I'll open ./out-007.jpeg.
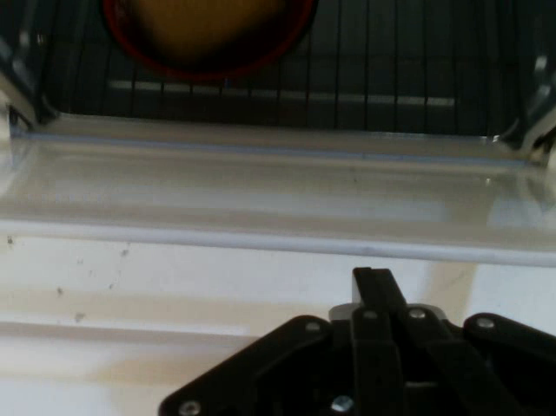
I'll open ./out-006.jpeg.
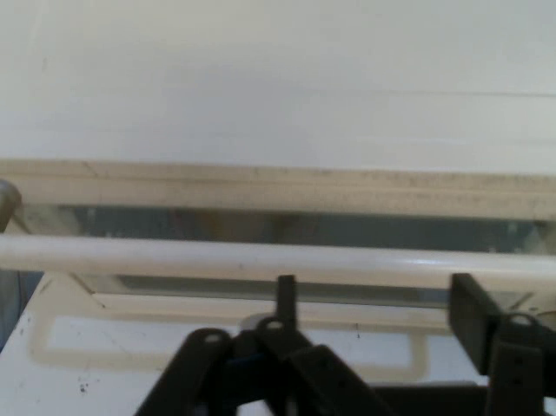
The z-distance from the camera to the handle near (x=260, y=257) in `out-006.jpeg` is 11.1 in.
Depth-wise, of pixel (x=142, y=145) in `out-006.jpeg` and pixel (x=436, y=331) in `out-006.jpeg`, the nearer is pixel (x=142, y=145) in `out-006.jpeg`.
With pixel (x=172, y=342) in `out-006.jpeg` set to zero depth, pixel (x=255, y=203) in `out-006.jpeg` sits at -8.3 in.
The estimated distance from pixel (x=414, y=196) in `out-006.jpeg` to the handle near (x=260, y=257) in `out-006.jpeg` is 4.3 in.
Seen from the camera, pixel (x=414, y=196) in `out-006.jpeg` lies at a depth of 12.9 in.
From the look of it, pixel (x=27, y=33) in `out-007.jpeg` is 15.3 in from the camera.
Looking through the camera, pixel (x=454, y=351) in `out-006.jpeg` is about 21.4 in away.
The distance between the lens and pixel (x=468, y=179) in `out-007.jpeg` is 16.6 in.
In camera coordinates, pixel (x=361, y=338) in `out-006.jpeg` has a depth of 21.7 in.
